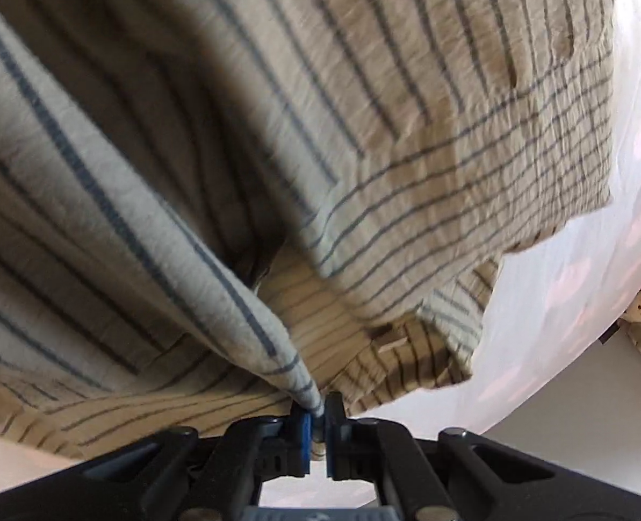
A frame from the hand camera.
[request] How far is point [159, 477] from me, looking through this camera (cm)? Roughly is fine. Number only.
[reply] 6
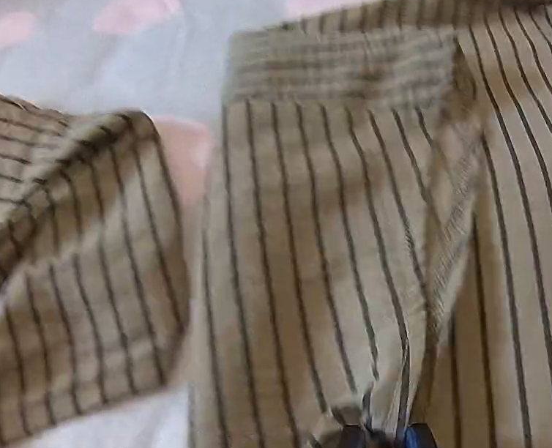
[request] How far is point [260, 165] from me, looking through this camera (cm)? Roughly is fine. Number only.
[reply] 24
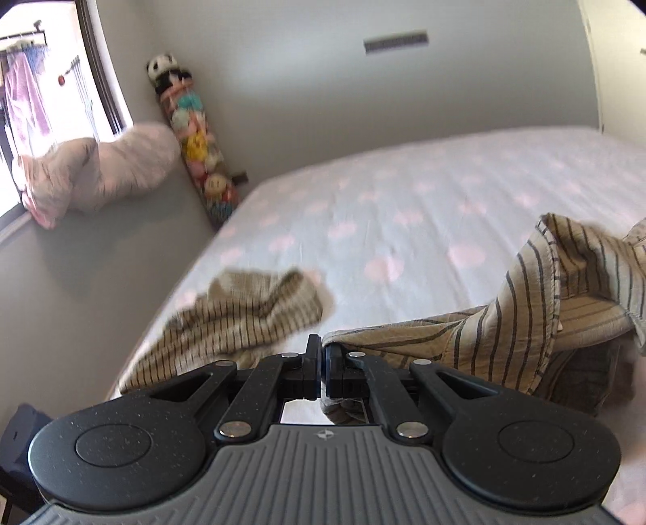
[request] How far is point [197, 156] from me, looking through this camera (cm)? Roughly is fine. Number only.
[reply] 184
